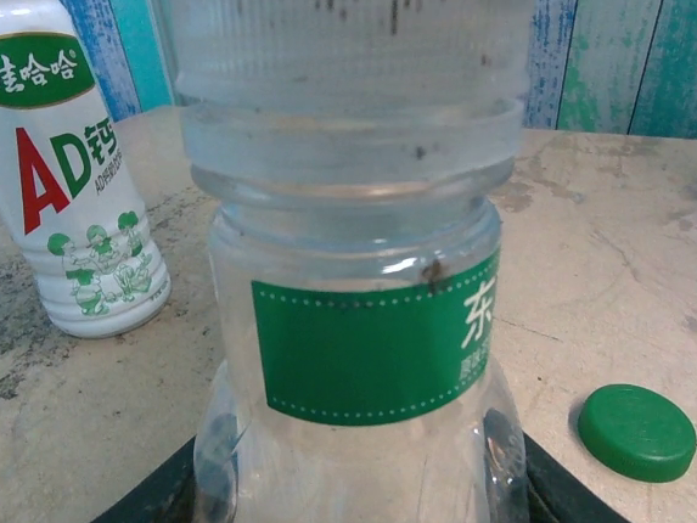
Prompt: Give the depth of the surface at (642,134) relative to the camera. Say it as you would aloud.
Response: fifty-five centimetres

Prompt: distance the white-wrapped bottle near (74,186) and the surface at (651,236)
Say it as you would aloud.
Response: thirty-five centimetres

Prompt: what's the real distance the surface at (141,330) to the surface at (481,455)
Say it as you would aloud.
Response: twenty-three centimetres

Prompt: I'd like to know the distance between the surface at (636,387) and the surface at (642,134). Say it as you would aloud.
Response: forty-seven centimetres

Prompt: Is the white-wrapped bottle near (74,186) at less than 10 centimetres from the camera? Return a boolean.
Response: false

